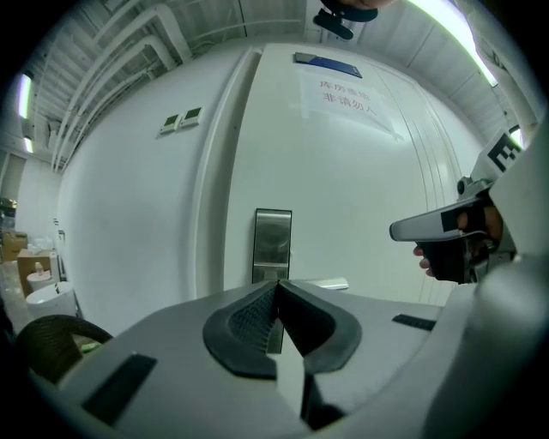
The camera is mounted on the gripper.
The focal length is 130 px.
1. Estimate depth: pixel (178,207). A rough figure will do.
319 millimeters
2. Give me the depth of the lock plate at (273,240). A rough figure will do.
241 millimeters
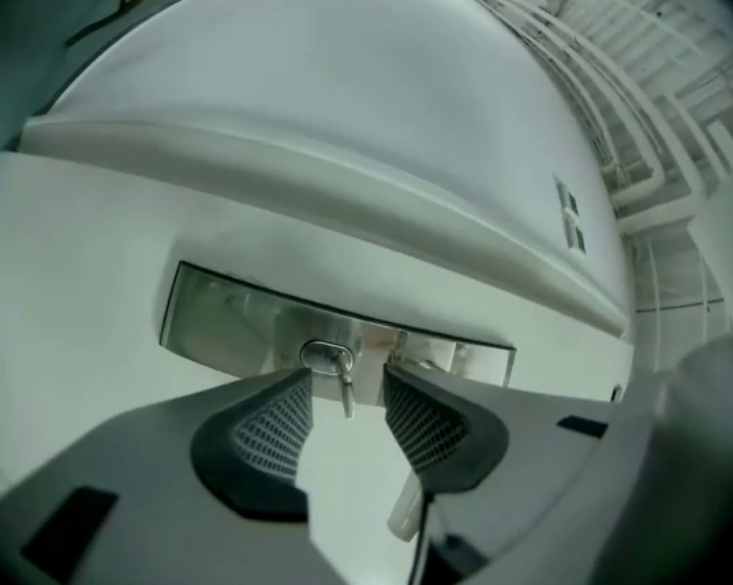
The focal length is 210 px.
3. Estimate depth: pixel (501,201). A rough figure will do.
301 millimeters
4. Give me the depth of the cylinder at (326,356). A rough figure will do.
143 millimeters
